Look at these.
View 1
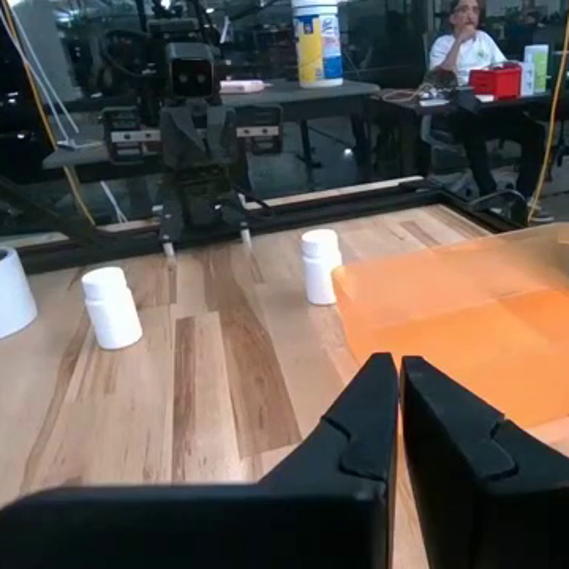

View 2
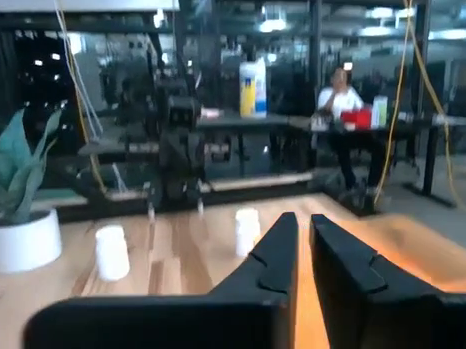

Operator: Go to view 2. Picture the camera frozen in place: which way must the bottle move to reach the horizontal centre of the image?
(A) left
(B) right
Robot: (B) right
